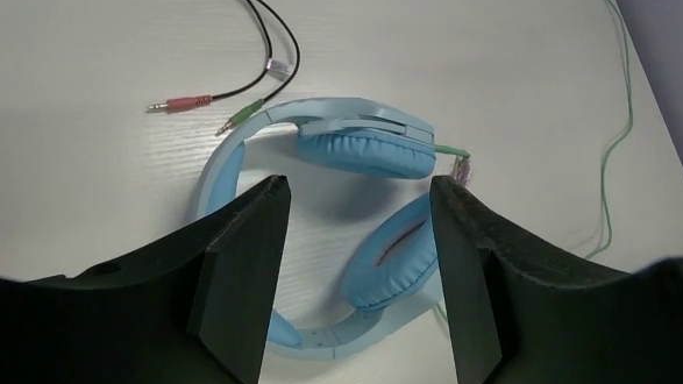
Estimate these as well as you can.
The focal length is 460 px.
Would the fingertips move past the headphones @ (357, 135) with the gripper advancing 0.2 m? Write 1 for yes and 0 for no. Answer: 1
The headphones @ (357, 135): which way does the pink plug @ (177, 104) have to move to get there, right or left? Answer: right
